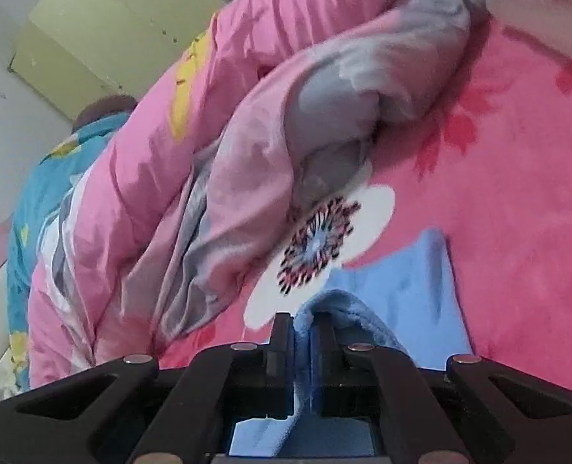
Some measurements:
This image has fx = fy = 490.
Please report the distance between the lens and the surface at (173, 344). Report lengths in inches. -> 28.8 inches
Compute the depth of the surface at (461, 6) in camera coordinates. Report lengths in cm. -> 51.4 centimeters
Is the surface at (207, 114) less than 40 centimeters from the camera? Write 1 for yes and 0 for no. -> 0
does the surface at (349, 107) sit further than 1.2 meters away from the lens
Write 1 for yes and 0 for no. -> 0
